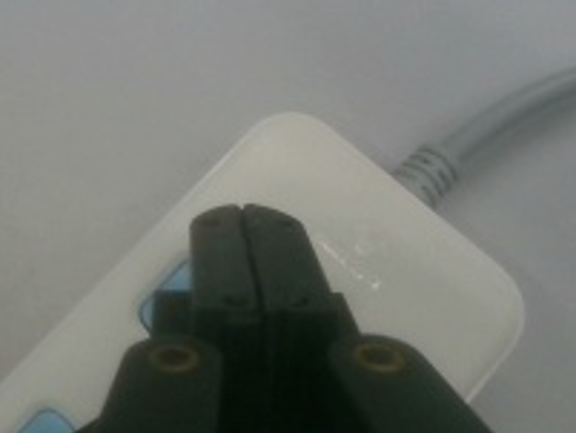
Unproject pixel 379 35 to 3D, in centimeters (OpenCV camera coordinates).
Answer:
(2.6, -5.3, 18.7)

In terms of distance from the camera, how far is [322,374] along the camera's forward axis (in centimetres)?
7.7

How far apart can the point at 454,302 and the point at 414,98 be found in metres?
0.068

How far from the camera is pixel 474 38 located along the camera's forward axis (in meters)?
0.190

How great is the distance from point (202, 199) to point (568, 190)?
103 millimetres

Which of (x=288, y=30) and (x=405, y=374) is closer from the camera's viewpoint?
(x=405, y=374)

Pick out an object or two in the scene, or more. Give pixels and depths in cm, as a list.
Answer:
- power strip (382, 288): 13.7 cm

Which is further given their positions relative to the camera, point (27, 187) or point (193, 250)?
point (27, 187)

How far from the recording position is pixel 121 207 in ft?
0.539

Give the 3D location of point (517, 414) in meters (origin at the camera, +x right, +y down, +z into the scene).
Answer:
(0.055, 0.048, 0.163)

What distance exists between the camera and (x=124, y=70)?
0.574 ft

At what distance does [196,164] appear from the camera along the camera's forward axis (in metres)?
0.170

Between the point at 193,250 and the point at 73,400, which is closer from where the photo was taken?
the point at 193,250

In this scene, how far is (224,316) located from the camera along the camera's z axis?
0.080 metres

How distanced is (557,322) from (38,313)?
13.3 centimetres

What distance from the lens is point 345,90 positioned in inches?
7.14

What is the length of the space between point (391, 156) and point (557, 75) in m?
0.051

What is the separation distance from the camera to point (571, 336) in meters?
0.170
